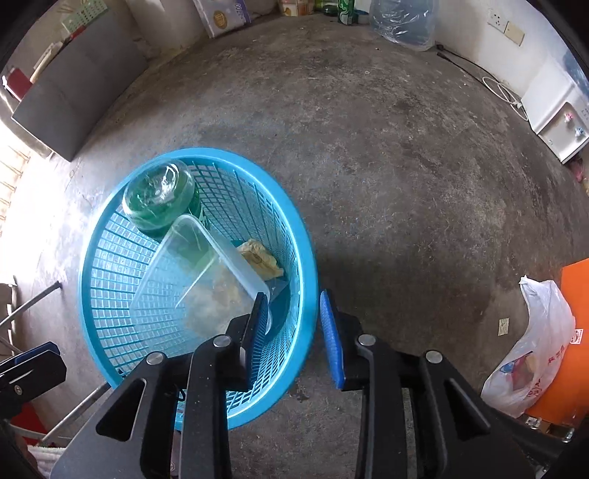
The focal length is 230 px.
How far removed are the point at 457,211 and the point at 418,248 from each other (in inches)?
5.13

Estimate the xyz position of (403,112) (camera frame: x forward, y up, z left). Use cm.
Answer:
(42.8, 31.5, -26.9)

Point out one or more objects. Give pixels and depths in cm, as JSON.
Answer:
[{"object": "concrete floor", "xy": [405, 184], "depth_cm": 38.3}]

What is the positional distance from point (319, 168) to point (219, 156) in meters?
0.264

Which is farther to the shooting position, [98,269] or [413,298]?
[413,298]

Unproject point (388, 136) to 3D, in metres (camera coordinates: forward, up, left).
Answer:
(0.413, 0.227, -0.207)

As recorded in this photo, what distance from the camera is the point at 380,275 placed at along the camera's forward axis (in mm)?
348

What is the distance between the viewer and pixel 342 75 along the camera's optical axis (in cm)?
47.5

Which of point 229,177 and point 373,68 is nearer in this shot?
point 229,177

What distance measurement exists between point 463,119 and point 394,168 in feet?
1.099

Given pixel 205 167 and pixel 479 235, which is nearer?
pixel 205 167

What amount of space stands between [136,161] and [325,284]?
1.820 feet

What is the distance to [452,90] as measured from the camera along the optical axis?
1.463 ft

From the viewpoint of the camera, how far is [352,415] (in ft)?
0.954

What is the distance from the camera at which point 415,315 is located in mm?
325

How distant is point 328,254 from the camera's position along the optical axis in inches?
14.38

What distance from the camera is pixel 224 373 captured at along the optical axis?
0.213 ft

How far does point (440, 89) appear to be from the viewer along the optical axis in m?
0.447
